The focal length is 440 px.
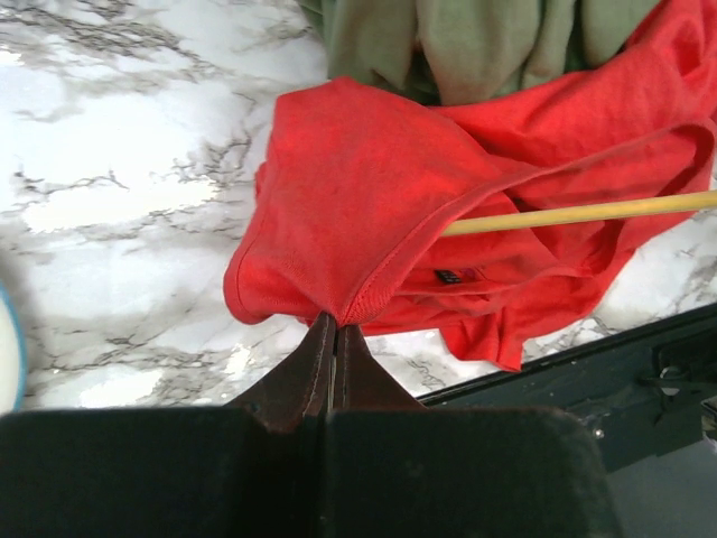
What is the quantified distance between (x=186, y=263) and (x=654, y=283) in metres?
0.439

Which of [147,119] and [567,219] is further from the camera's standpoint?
[147,119]

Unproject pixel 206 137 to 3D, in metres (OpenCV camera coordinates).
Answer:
(-0.109, -0.097, 0.308)

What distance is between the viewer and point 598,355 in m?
0.422

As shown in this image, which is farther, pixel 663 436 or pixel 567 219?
pixel 663 436

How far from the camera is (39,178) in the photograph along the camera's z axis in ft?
0.917

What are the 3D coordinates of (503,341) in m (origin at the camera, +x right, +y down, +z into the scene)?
(0.119, 0.056, 0.366)

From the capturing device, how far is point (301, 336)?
1.100 feet

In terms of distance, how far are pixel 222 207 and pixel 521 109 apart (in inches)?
8.20

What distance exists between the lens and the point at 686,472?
0.462 meters

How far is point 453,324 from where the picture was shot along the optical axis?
366 mm

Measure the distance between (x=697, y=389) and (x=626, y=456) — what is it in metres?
0.106

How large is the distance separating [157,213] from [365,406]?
0.899 feet

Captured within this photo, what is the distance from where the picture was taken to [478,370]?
0.383 metres

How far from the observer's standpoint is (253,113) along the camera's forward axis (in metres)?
0.316

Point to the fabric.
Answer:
[369, 189]

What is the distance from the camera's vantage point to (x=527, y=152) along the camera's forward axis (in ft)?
0.868

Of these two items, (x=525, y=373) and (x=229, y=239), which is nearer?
(x=229, y=239)
